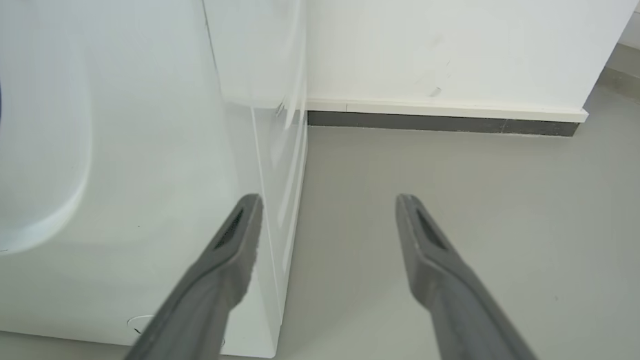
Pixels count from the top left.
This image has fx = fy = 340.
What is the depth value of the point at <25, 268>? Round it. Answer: 31 cm from the camera.
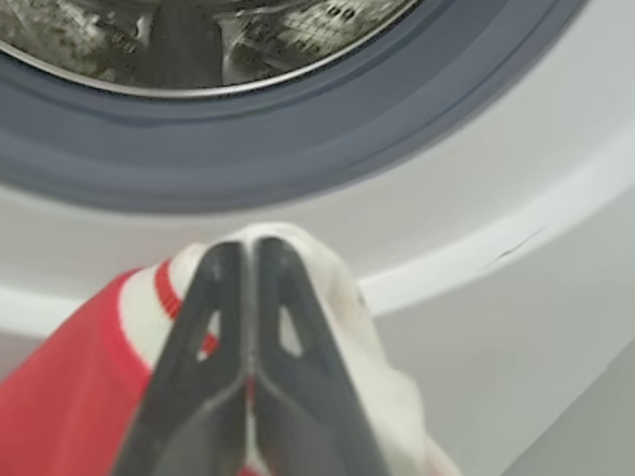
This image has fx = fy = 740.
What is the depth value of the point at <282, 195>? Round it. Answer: 36 cm from the camera.
